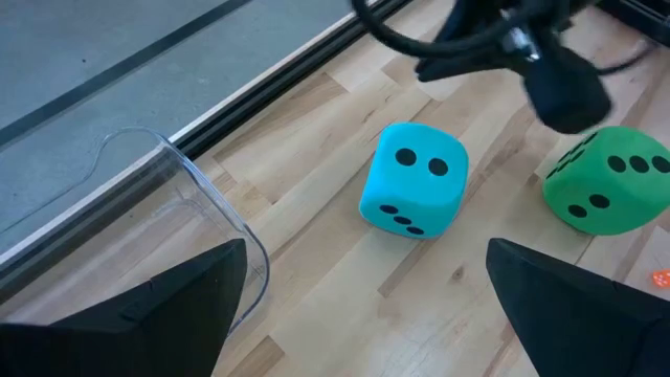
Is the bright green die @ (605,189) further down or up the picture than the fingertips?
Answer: Up
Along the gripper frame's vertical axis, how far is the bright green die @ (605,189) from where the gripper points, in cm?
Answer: 4.5 cm down
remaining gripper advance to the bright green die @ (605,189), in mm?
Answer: Around 187 mm
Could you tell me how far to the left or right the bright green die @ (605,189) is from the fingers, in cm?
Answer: 22.9 cm right
